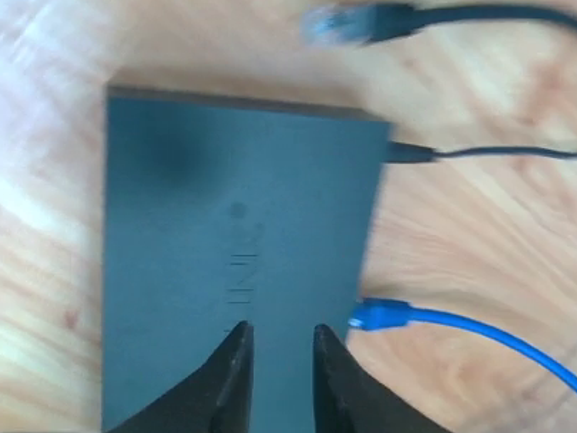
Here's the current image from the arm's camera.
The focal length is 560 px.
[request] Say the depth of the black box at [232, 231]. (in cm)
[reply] ~19.8 cm
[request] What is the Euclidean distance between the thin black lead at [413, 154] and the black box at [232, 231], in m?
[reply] ~0.077 m
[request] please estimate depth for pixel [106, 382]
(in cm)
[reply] ~20.6 cm
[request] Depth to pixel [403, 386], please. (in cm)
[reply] ~28.6 cm
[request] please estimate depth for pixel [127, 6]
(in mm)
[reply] ~186 mm
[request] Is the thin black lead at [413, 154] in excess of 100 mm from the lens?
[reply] Yep
